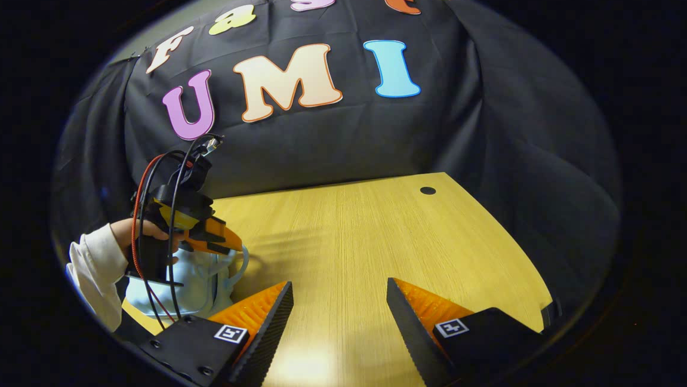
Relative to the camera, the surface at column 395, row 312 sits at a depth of 11.3 cm.
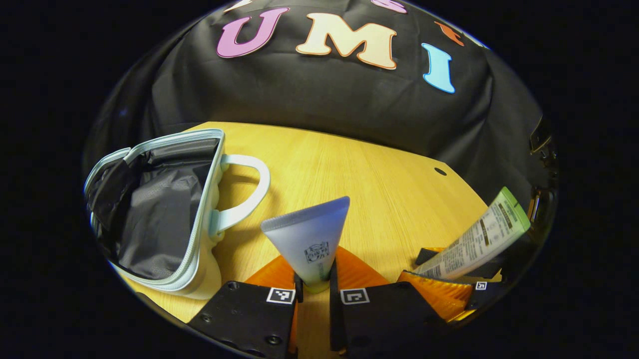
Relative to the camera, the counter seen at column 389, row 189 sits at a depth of 29.6 cm.
